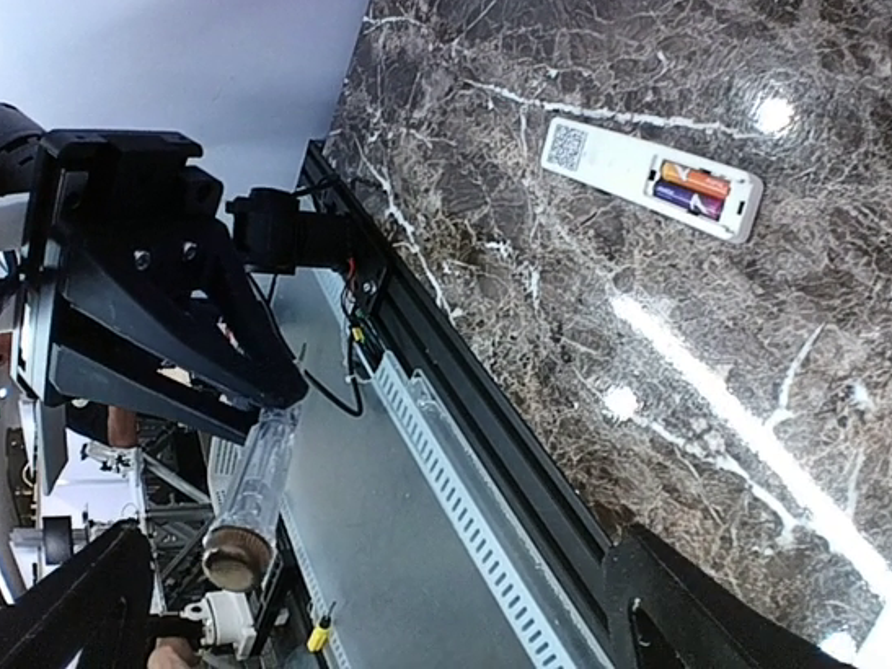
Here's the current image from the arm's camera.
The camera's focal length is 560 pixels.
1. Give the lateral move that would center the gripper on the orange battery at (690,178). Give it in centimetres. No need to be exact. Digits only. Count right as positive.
+16
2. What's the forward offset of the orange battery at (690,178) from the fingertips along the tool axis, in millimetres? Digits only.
191
